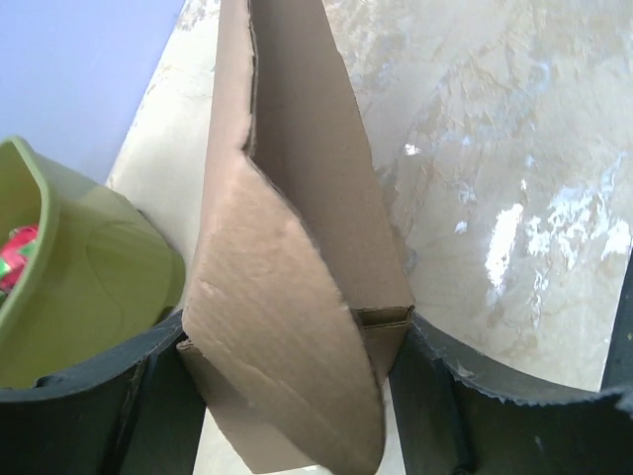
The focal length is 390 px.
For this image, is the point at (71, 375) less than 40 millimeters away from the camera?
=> No.
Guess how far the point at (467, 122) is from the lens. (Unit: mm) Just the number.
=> 329
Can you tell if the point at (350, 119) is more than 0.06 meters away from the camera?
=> Yes.
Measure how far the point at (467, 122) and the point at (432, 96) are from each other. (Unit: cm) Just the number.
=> 4.7
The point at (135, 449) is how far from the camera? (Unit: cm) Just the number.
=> 7.8
